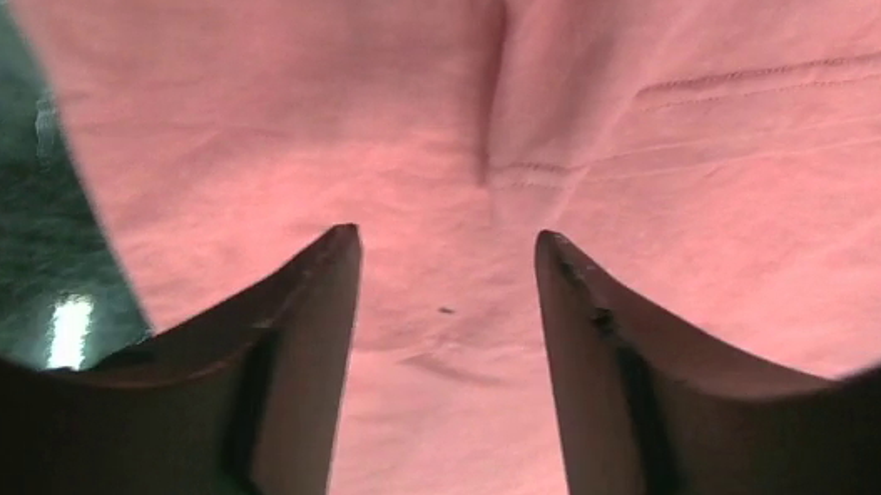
Query: What's the fingertip-to-target distance if the target is the pink cloth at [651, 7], in mm? Digits only.
Result: 72
